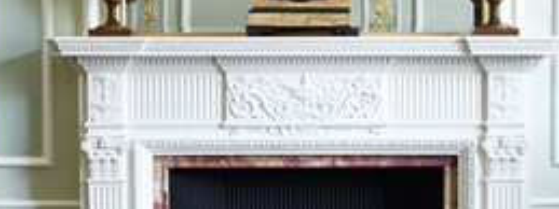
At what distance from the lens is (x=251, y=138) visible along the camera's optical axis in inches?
148

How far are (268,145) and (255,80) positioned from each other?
214mm

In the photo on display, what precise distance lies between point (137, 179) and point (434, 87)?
101 cm

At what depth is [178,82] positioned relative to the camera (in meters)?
3.78

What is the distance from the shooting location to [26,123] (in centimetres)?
392

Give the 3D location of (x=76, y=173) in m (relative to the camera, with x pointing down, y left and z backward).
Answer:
(0.23, 0.69, -3.92)

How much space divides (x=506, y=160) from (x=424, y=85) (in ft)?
1.18

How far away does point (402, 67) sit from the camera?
3.74 meters

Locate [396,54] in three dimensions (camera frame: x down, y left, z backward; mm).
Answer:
(-159, -373, -3688)

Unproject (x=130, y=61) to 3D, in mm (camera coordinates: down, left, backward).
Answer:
(-139, 478, -3730)

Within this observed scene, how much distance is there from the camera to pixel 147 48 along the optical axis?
371 cm

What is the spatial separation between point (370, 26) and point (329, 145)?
436 millimetres

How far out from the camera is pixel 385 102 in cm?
375

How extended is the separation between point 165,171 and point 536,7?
1363mm

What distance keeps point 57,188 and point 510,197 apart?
1.51m

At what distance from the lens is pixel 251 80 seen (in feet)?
12.3

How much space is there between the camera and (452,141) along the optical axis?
374 centimetres

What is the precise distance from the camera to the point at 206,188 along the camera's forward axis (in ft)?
12.8
